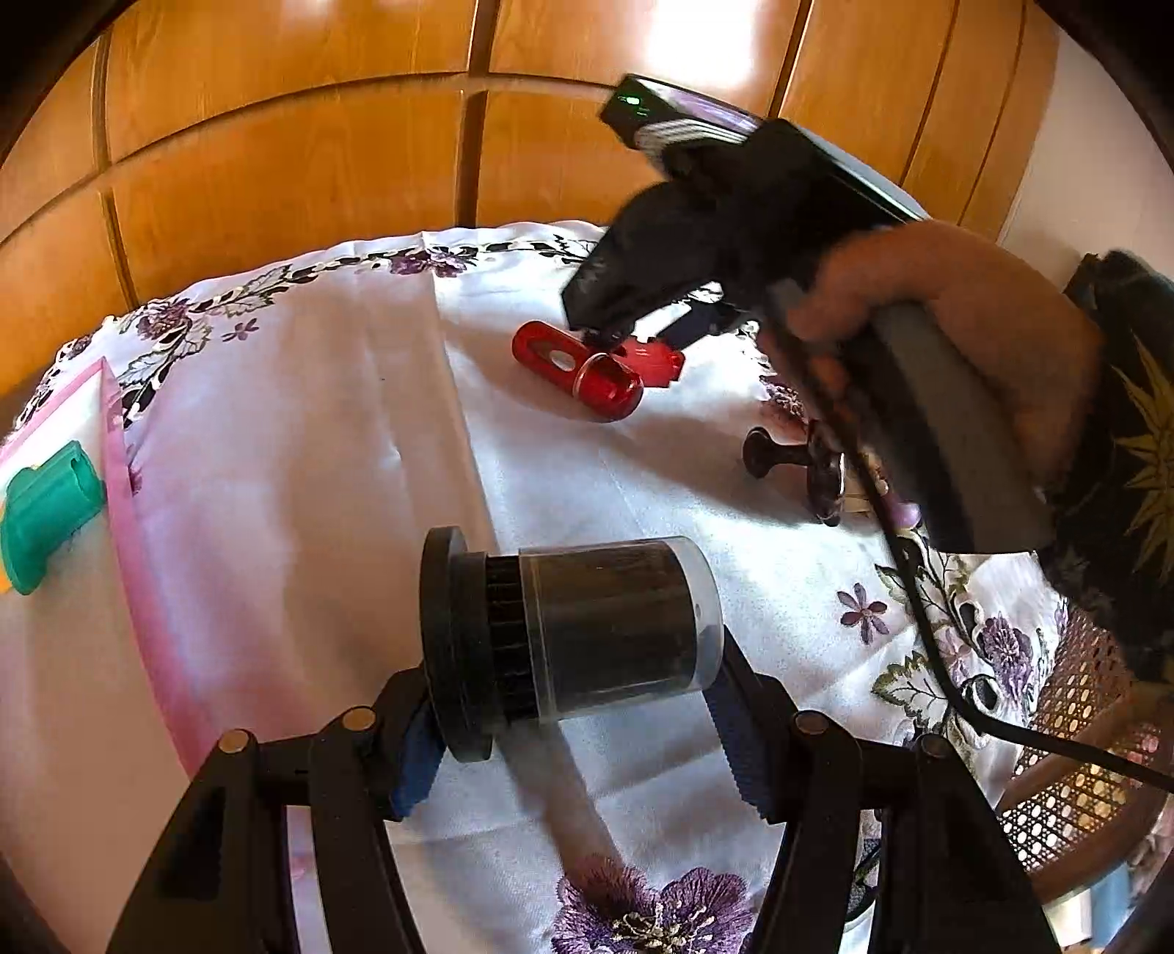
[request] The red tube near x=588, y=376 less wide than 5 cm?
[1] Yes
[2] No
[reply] [1] Yes
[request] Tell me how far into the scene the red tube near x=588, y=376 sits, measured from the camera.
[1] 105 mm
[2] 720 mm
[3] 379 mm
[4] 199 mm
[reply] [4] 199 mm
